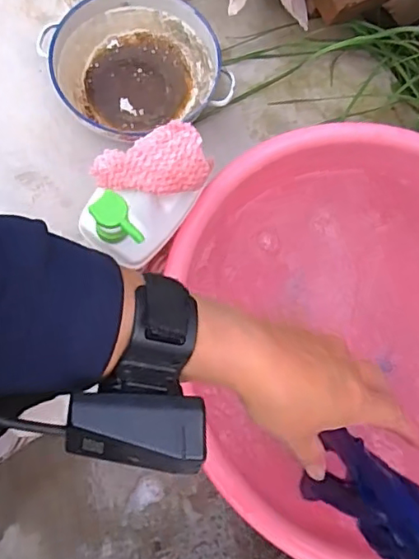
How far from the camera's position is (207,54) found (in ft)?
2.57

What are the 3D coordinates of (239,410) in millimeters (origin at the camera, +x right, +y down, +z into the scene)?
(29, 130, 635)

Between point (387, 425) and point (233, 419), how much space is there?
0.27m

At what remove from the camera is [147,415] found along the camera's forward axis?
0.30 m

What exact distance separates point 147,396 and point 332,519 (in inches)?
15.23

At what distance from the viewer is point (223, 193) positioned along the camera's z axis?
0.62 metres

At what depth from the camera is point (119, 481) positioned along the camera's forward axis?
0.70m

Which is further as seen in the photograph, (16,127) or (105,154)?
(16,127)

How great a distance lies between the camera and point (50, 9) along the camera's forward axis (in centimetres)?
82.5

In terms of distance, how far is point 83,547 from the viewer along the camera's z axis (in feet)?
2.27

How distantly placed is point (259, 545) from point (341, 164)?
0.44 metres

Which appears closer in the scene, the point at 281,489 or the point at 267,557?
the point at 281,489

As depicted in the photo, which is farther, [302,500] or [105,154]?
[302,500]

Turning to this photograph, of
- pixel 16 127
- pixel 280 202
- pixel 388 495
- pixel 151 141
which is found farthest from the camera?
pixel 16 127

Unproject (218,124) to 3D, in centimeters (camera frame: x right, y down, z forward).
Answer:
(1.4, -24.0, 83.2)

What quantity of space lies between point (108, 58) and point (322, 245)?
428 mm

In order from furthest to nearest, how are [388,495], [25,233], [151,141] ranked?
[151,141] > [388,495] > [25,233]

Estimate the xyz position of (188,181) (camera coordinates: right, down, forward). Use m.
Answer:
(-0.020, -0.097, 0.537)

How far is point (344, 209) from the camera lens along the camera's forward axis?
2.264ft

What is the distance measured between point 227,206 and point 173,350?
378 millimetres

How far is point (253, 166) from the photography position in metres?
0.63

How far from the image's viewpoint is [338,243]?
2.275 feet

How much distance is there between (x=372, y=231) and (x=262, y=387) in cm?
41.1
